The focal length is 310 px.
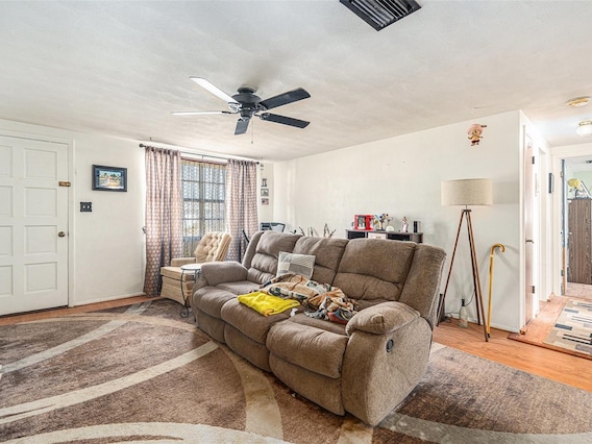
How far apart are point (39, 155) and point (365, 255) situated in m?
4.26

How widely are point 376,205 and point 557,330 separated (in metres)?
2.51

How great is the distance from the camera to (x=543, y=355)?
2.82 meters

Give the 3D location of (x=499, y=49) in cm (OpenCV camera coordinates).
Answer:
(137, -116, 211)

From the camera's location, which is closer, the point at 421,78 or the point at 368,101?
the point at 421,78

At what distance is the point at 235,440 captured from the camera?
65.9 inches

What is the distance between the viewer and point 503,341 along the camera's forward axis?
3.15 meters

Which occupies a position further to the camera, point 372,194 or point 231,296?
point 372,194

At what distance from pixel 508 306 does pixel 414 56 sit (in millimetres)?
2845

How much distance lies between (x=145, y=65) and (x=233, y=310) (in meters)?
2.04

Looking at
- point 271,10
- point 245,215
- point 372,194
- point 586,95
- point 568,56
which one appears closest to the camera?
point 271,10

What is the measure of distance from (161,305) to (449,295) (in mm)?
3770

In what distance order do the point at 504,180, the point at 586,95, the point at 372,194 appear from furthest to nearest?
the point at 372,194, the point at 504,180, the point at 586,95

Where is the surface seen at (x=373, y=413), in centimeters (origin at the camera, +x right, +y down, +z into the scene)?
(43, 107, 174)

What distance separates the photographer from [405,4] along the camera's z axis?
1625mm

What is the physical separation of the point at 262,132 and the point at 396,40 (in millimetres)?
2497

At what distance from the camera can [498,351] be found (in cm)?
290

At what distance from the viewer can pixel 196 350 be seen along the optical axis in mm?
2812

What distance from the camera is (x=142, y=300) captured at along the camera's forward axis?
4426mm

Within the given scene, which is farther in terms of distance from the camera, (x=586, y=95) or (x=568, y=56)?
(x=586, y=95)

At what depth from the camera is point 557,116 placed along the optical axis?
3452mm

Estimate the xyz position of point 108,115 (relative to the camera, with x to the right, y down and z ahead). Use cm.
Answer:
(-212, -121, 346)

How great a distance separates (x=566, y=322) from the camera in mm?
3712
